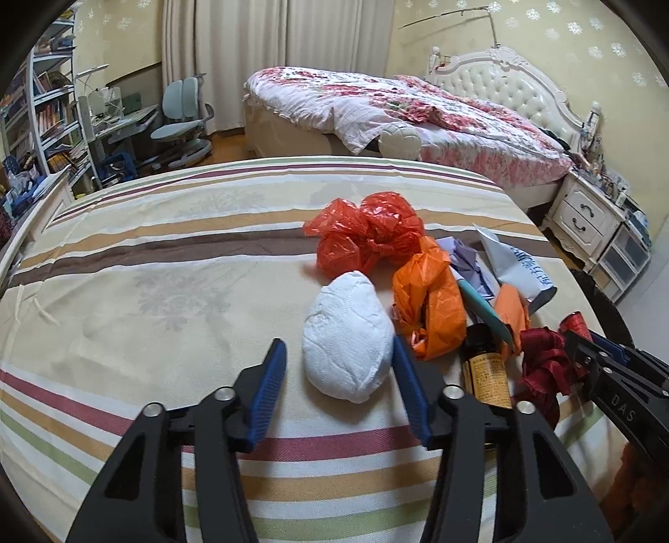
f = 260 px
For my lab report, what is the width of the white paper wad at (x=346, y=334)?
around 1.6 in
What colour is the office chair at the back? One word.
Blue
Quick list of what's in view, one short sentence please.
A striped tablecloth holds a white wad, red and orange plastic bags, a small bottle and some wrappers, with a bed, nightstand, chair, desk and bookshelf behind.
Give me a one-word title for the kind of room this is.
Bedroom
